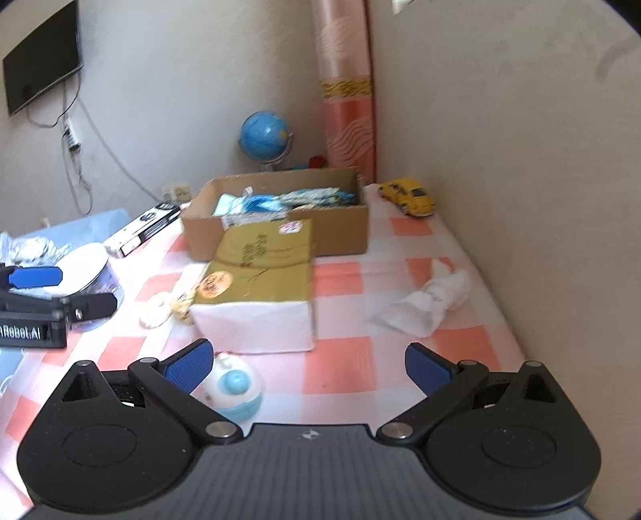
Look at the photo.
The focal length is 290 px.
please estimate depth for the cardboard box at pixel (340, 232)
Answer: Somewhere near 0.335 m.
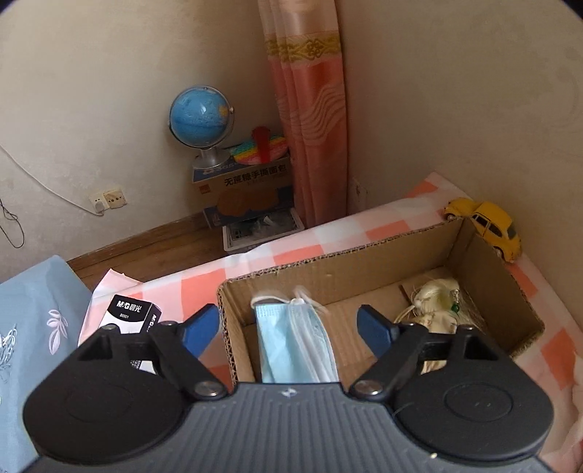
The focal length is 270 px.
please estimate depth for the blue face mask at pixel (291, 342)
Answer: Somewhere near 0.192 m.
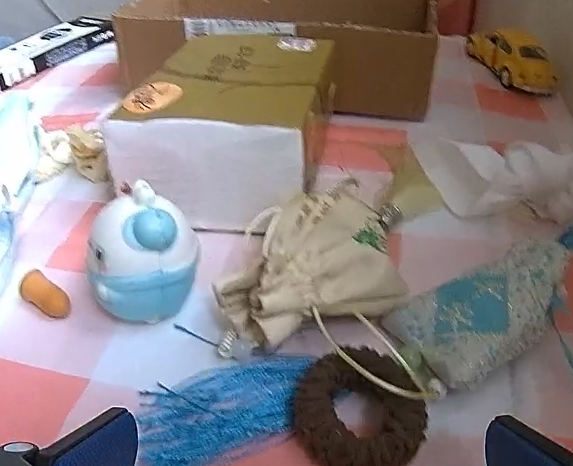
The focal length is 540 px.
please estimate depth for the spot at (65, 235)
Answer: Somewhere near 0.267 m.
